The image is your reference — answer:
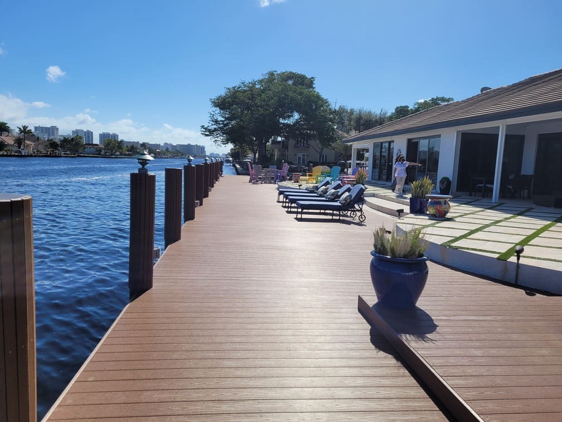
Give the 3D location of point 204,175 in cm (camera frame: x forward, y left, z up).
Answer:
(1358, 266, 123)

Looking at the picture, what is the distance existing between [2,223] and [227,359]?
181 centimetres

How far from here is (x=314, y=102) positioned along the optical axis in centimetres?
3716

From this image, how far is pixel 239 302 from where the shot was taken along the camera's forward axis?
162 inches

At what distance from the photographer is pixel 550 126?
510 inches

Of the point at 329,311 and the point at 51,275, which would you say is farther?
the point at 51,275

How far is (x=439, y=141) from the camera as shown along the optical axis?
612 inches

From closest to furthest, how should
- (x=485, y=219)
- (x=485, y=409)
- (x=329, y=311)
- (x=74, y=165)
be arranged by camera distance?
(x=485, y=409), (x=329, y=311), (x=485, y=219), (x=74, y=165)

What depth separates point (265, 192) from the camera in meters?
17.4

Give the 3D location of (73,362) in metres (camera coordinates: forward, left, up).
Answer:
(4.28, 2.27, -1.66)

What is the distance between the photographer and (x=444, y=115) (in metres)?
15.9

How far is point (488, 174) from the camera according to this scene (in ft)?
48.8

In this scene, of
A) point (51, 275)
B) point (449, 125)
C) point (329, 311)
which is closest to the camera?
point (329, 311)

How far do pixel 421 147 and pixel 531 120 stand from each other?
638 centimetres

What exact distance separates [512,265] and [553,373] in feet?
8.75

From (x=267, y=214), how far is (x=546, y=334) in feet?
26.0

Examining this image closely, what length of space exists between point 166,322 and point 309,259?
2.94 meters

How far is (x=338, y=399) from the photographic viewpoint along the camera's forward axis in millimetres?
2494

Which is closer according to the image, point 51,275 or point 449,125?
point 51,275

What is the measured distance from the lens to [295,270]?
5.41 meters

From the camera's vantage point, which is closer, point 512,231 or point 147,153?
point 147,153

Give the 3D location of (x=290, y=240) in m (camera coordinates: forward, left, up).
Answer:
(7.43, -0.17, -0.56)

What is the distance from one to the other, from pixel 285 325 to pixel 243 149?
5928 cm
